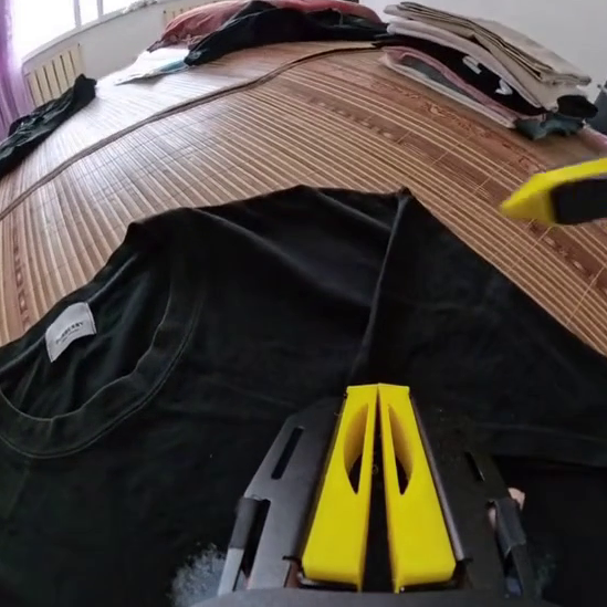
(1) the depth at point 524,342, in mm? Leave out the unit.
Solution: 219
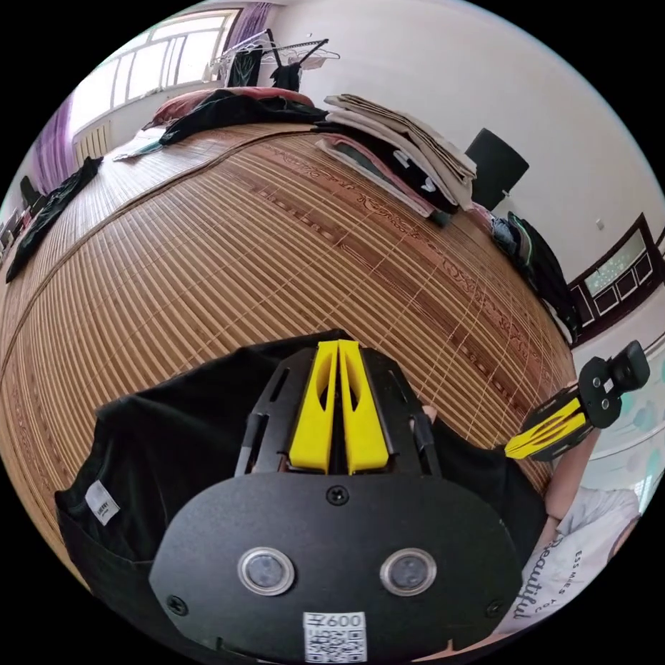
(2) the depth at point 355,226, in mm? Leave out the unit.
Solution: 303
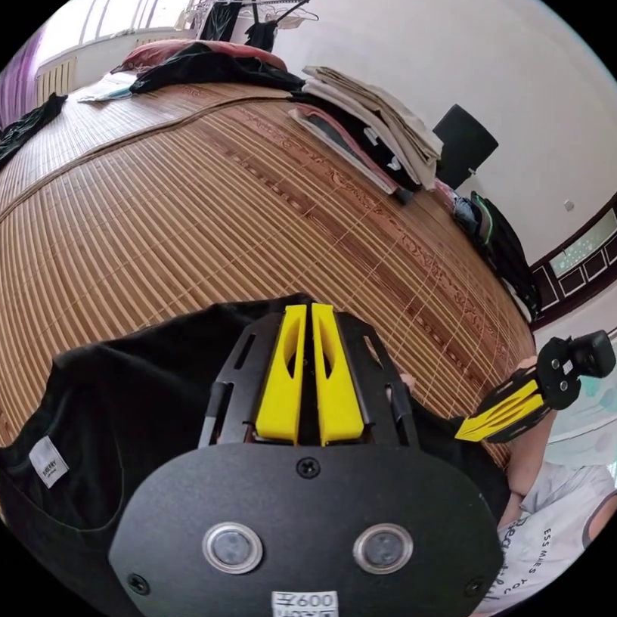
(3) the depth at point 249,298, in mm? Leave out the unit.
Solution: 236
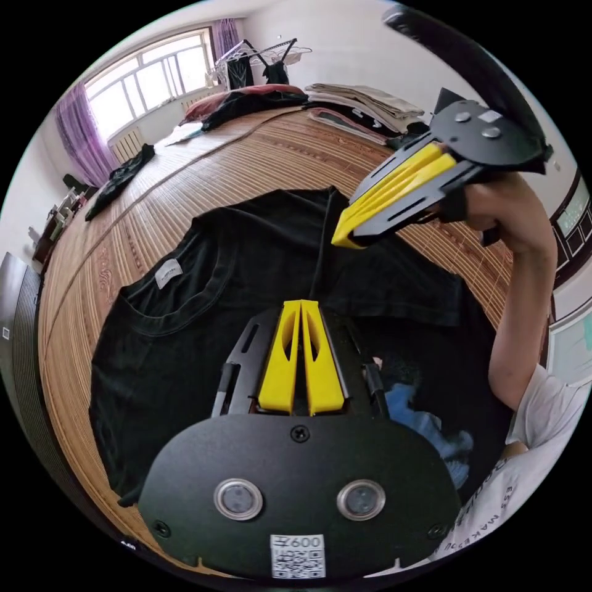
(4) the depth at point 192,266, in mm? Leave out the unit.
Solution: 269
